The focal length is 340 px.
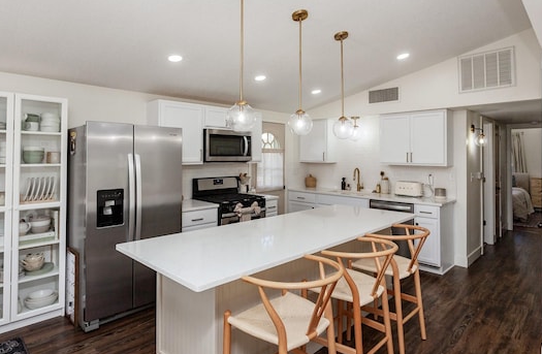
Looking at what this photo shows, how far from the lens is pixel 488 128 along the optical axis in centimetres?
535

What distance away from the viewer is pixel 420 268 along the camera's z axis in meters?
4.45

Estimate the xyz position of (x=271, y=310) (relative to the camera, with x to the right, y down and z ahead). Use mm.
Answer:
(-1, 580, 1462)

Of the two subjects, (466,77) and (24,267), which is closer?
(24,267)

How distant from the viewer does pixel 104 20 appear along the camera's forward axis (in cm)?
241

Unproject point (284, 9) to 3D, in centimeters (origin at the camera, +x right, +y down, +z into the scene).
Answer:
(10, -133, 268)

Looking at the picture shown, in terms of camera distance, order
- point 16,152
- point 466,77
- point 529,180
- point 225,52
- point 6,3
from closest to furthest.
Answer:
point 6,3 → point 16,152 → point 225,52 → point 466,77 → point 529,180

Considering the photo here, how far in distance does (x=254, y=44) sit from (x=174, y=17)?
0.88 metres

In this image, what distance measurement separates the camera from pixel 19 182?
2751 mm

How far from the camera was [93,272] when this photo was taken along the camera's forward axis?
9.14ft

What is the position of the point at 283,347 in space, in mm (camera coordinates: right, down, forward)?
(53, 747, 1472)

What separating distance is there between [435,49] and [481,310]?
2.78 m

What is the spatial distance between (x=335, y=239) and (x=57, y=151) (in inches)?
105

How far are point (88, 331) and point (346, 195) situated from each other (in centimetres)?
357

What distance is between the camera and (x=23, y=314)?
2769mm

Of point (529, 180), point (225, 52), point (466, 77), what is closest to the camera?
point (225, 52)

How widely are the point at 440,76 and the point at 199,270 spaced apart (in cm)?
412

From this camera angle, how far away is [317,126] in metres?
5.68

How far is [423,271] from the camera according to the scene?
437cm

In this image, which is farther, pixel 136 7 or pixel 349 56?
pixel 349 56

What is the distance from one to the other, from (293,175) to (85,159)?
3.72 m

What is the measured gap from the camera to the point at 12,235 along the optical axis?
2716mm

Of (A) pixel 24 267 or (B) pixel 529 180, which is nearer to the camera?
(A) pixel 24 267
